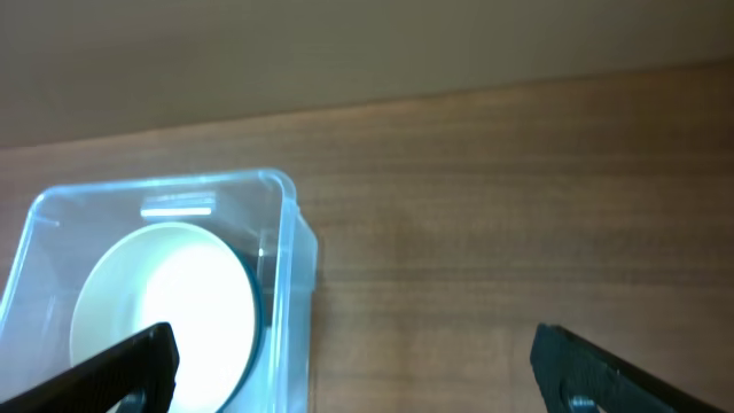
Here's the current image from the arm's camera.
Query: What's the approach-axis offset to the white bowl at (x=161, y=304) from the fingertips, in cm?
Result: 24.8 centimeters.
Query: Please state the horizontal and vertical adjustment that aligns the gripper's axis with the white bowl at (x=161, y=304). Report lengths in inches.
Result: Left 8.7 inches; down 7.6 inches.
